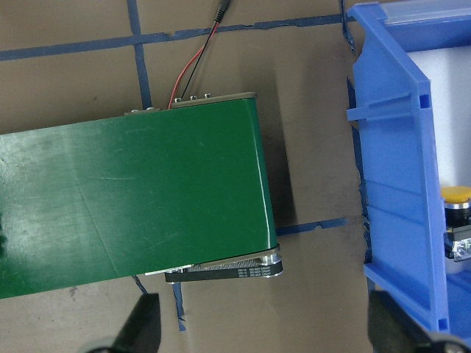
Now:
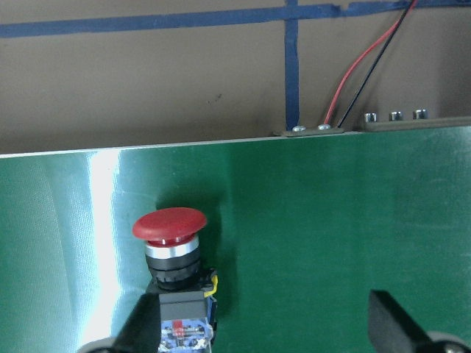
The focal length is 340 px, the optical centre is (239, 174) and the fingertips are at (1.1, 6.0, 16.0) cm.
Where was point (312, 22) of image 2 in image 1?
[152, 45]
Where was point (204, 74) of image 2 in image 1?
[82, 84]
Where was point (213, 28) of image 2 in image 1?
[85, 52]
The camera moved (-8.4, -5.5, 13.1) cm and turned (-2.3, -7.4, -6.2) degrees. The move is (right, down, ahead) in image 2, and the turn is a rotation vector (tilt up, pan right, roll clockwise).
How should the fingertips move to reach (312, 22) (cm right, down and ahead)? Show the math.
Match in image 1: (152, 45)
Lens distortion: small
With the camera's turn undone = (152, 45) rotated by (2.3, 7.4, 6.2) degrees = (211, 26)
Parallax in x = 211 - 312 = -101 px
Pixels from centre = 211 - 239 = -28 px
Depth = (focal length * move right - pixels from centre * move ahead) / parallax = (340 * (-8.4) - (-28) * 13.1) / (-101) = (-2856 - (-366.8)) / (-101) = -2489.2 / (-101) = 24.6 cm
Right of the camera = (x - centre x) * depth / focal length = (312 - 239) * 24.6 / 340 = 5.3 cm
Down from the camera = (y - centre y) * depth / focal length = (22 - 174) * 24.6 / 340 = -11.0 cm
From the fingertips = (right, down, depth) - fingertips = (5.3, -11.0, 24.6) - (1.1, 6.0, 16.0) = (4.2, -17.0, 8.6) cm
Would closing now pinch that exact spot? no
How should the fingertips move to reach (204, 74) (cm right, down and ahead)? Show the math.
Match in image 1: (82, 84)
Lens distortion: small
With the camera's turn undone = (82, 84) rotated by (2.3, 7.4, 6.2) degrees = (142, 60)
Parallax in x = 142 - 204 = -62 px
Pixels from centre = 142 - 239 = -97 px
Depth = (focal length * move right - pixels from centre * move ahead) / parallax = (340 * (-8.4) - (-97) * 13.1) / (-62) = (-2856 - (-1270.7)) / (-62) = -1585.3 / (-62) = 25.6 cm
Right of the camera = (x - centre x) * depth / focal length = (204 - 239) * 25.6 / 340 = -2.6 cm
Down from the camera = (y - centre y) * depth / focal length = (74 - 174) * 25.6 / 340 = -7.5 cm
From the fingertips = (right, down, depth) - fingertips = (-2.6, -7.5, 25.6) - (1.1, 6.0, 16.0) = (-3.7, -13.5, 9.6) cm
Would closing now pinch that exact spot? no
